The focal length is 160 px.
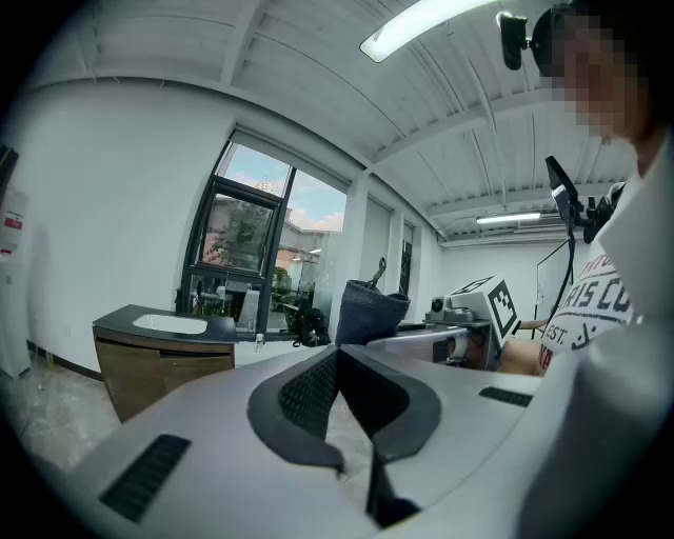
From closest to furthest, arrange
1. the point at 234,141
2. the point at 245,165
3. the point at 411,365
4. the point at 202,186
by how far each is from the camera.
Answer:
the point at 411,365 → the point at 202,186 → the point at 234,141 → the point at 245,165

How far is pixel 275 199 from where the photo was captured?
5.252ft

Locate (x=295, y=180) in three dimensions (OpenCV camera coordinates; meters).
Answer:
(-0.522, -1.099, 1.807)

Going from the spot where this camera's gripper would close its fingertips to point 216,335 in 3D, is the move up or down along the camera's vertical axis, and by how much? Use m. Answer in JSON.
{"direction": "down", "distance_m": 0.333}

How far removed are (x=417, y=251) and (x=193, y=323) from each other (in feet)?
11.664

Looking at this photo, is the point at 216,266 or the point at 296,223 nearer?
the point at 216,266

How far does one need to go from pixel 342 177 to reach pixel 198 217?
1.821 metres

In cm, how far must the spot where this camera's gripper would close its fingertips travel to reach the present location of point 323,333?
177.2

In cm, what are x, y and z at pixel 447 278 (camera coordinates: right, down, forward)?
(271.0, 24.5, 349.3)

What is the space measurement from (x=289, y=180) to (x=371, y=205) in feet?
4.448

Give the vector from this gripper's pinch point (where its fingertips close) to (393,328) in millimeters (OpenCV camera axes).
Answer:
(43, 2, 26)

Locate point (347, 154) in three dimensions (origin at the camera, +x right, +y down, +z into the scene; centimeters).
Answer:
(12.6, -150.8, 183.4)

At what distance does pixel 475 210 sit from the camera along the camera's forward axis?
2299 millimetres

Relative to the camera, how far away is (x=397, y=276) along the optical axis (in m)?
2.494

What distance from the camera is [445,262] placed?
3577mm

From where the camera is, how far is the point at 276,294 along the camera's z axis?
68.13 inches

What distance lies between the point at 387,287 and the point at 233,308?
2192 mm

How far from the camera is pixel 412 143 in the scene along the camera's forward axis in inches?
56.86

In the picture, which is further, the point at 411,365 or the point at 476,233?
the point at 476,233

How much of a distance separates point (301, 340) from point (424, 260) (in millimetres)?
2878

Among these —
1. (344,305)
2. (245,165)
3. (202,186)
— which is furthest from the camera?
(245,165)

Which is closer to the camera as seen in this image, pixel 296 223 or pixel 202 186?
pixel 202 186

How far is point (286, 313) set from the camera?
181.6 cm

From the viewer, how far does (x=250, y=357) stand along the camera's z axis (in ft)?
3.863

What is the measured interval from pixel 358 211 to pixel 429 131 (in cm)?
128.4

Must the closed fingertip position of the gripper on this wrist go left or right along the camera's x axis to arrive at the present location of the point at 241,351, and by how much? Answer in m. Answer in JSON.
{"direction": "left", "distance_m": 0.879}

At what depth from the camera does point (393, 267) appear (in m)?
2.557
